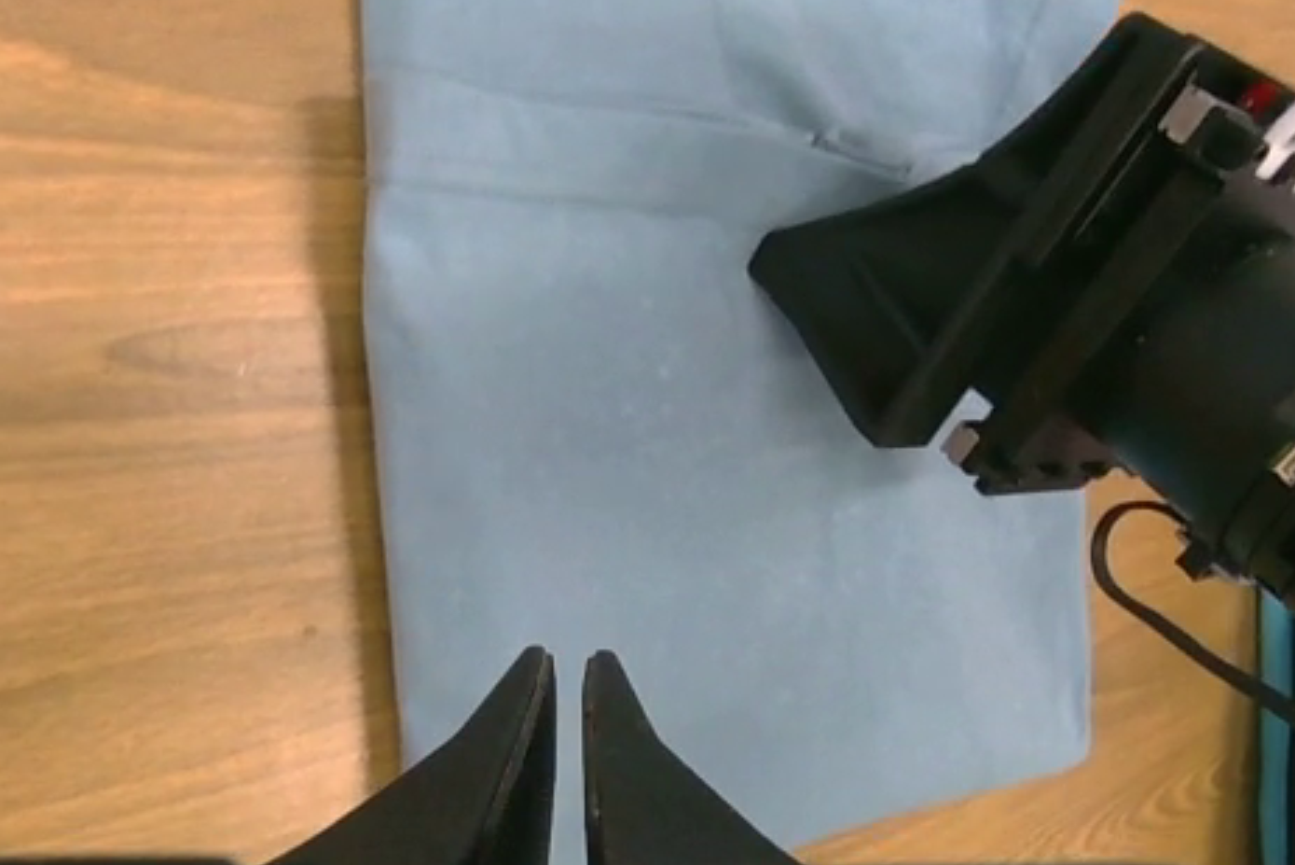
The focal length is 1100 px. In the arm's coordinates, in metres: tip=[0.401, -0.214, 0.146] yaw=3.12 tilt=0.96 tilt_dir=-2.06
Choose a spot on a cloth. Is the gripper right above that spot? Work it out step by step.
Cloth: at (644, 57)
Spot straight below the gripper: (292, 592)
Offset right in the picture ≈ 0.096 m
Offset up in the picture ≈ 0.140 m
Picture right, in the arm's axes = (cos(yaw), sin(yaw)) = (cos(3.12), sin(3.12)) = (-1.000, 0.022)
Picture up, in the arm's axes = (-sin(yaw), cos(yaw)) = (-0.022, -1.000)
Move = offset right × picture right + offset up × picture up = 0.096 × (-1.000, 0.022) + 0.140 × (-0.022, -1.000) = (-0.099, -0.138) m
Goal = tip + move = (0.401, -0.214) + (-0.099, -0.138) = (0.302, -0.352) m
Distance to move = √((-0.099)² + (-0.138)²) = 0.170 m
Lined up (within 0.02 m)? 0.170 ≥ 0.02, so no
